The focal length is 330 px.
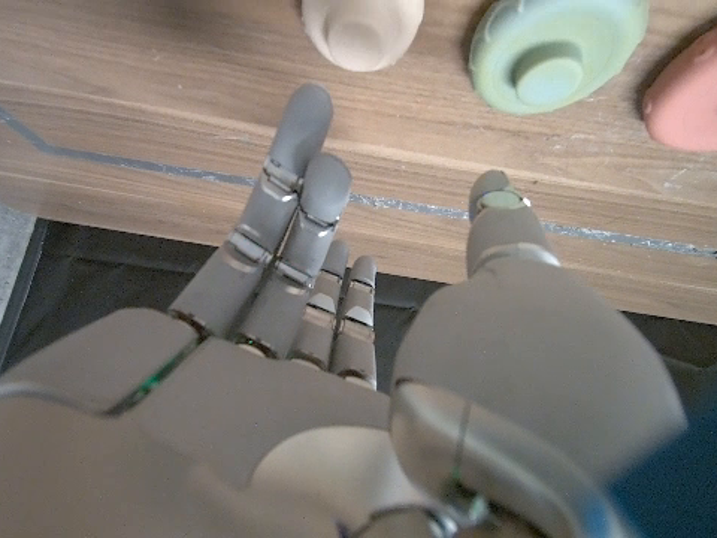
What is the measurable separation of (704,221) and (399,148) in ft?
0.874

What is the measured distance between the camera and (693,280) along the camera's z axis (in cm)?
43.4

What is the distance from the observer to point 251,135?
0.250 metres

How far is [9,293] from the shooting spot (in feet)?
1.672

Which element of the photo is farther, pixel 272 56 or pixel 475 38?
pixel 272 56

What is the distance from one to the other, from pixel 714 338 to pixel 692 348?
5.0cm

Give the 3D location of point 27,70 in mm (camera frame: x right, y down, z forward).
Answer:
(-219, -121, 209)

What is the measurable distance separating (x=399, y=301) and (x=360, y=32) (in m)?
0.458

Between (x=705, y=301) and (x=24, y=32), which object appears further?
(x=705, y=301)

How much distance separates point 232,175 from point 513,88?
24.1 centimetres

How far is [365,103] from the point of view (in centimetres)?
20.9

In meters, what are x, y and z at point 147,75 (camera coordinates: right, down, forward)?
(-0.133, -0.112, 0.203)

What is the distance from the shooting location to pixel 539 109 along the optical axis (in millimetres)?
175

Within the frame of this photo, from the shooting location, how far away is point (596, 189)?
0.890ft

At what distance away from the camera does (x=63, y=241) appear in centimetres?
53.0

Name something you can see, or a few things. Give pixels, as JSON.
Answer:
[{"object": "green ring", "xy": [556, 51]}, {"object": "tan ring", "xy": [365, 29]}]

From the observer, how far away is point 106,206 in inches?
16.91

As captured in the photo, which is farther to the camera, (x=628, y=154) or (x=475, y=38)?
(x=628, y=154)
